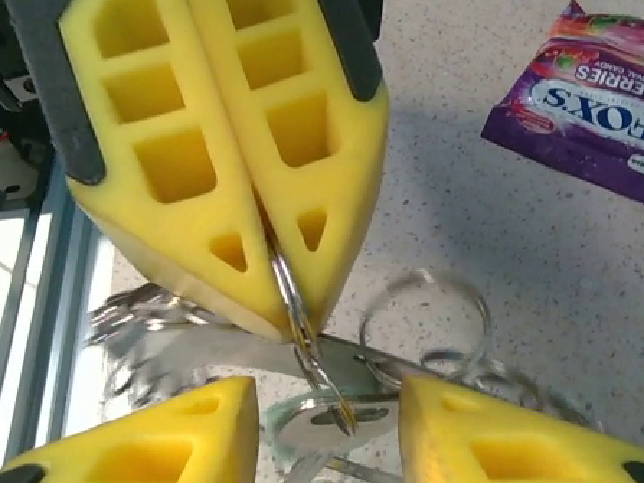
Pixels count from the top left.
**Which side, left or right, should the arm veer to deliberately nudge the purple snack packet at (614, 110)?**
Right

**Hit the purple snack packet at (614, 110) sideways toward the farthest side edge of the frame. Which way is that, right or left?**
Left

